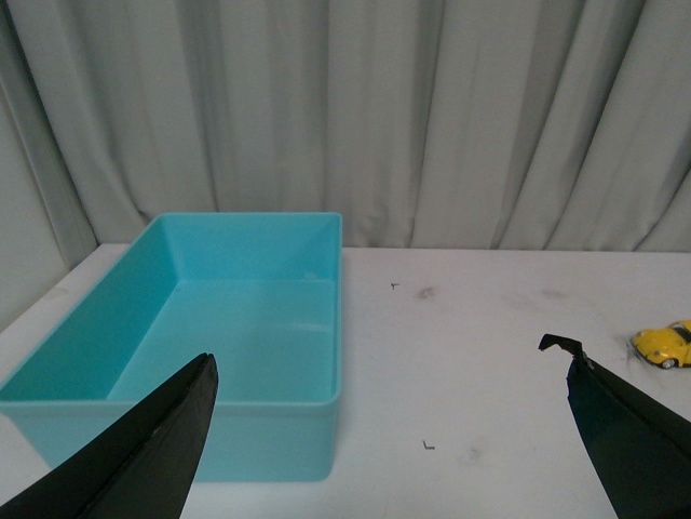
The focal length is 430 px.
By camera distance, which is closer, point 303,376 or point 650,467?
point 650,467

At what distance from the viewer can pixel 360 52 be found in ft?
1.684

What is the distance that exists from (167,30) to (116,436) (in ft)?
1.820

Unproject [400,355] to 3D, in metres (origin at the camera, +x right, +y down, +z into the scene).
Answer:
(0.061, 0.099, 0.480)

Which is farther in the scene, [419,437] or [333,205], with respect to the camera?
[333,205]

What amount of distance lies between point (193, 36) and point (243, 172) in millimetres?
176

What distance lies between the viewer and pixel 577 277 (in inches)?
25.31

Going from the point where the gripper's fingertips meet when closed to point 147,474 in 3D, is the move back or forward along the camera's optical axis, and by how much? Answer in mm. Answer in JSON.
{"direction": "back", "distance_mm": 30}

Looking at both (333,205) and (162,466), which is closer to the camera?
(162,466)

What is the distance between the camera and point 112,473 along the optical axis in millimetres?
64

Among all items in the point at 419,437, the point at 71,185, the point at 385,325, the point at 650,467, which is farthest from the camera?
the point at 71,185

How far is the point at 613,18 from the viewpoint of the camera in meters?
0.501

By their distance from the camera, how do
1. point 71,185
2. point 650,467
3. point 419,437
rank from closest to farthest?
point 650,467 < point 419,437 < point 71,185

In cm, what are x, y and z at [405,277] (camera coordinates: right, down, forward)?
(8.8, 1.7, 63.1)

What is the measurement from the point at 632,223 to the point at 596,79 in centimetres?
22.2

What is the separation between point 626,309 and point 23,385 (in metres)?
0.667

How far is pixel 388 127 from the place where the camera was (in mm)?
568

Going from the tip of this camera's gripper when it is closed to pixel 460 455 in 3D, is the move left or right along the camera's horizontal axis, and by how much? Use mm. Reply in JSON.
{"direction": "right", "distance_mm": 91}

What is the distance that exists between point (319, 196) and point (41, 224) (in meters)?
0.375

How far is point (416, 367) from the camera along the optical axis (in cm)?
46.4

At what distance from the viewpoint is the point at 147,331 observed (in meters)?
0.506

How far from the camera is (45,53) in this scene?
0.517 meters

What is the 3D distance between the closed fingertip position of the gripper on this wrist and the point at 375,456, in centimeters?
30.5

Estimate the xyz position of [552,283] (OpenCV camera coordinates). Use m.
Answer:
(0.302, 0.026, 0.625)

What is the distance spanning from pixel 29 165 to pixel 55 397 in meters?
0.350

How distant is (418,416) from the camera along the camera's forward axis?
408 millimetres

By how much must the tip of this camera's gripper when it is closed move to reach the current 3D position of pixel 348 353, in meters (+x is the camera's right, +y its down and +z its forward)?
(-0.006, 0.076, 0.380)
